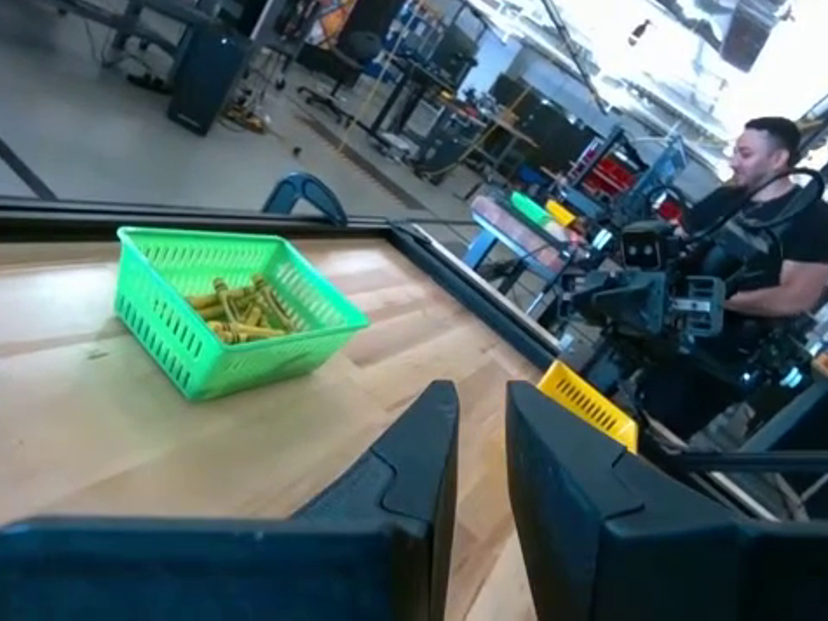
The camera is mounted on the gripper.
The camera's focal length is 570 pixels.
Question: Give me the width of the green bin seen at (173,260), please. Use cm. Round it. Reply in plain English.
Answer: It measures about 17 centimetres.

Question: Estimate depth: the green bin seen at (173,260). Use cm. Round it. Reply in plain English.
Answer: Close to 38 centimetres.

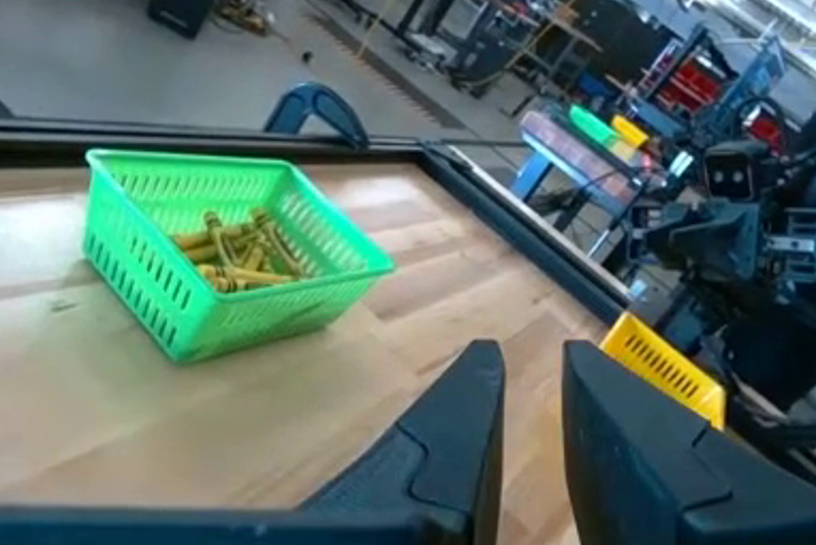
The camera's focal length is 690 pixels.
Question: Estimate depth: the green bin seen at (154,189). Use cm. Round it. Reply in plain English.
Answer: Close to 38 centimetres.

